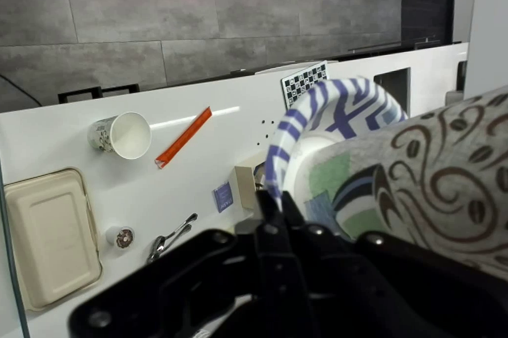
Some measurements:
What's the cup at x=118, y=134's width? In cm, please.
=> Something like 7.3 centimetres.
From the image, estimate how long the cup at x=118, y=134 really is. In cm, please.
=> Roughly 13.0 centimetres at its longest.
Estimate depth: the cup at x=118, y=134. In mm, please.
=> Approximately 658 millimetres.
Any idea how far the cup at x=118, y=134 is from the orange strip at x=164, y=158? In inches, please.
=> 8.5 inches
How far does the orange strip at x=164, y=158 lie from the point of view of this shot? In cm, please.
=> I'd say 86.1 centimetres.
